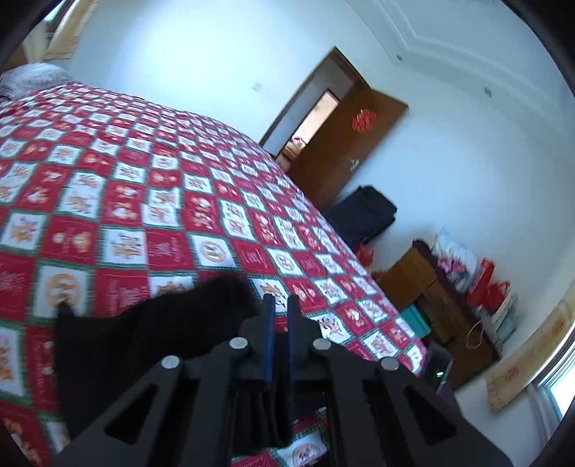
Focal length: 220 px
Comparing how far the spot at (302, 131) and the spot at (437, 337) are from the camera, the farther is the spot at (302, 131).
Comparing how far the spot at (327, 75) and the spot at (429, 277) are from the camera, the farther is the spot at (327, 75).
Comparing how far the spot at (261, 57) and the spot at (279, 129) are from the camera, the farther is the spot at (279, 129).
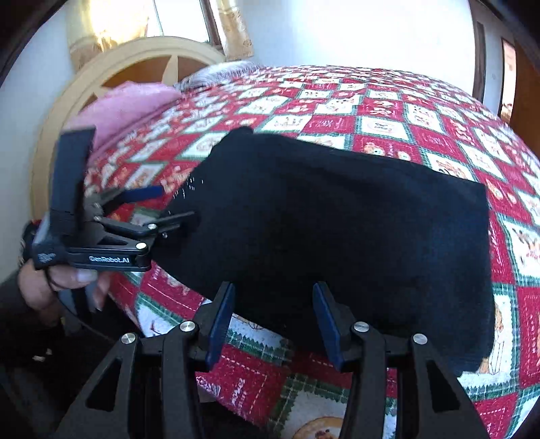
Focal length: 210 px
Comparing how far the spot at (219, 76) and the spot at (335, 278) are from the camera, the farther is the spot at (219, 76).
Comparing how far the spot at (296, 388) and the spot at (194, 153) are from the camera, the farther is the spot at (194, 153).
Comparing how far the spot at (176, 154) and the spot at (188, 98) are from the camera, the farther is the spot at (188, 98).
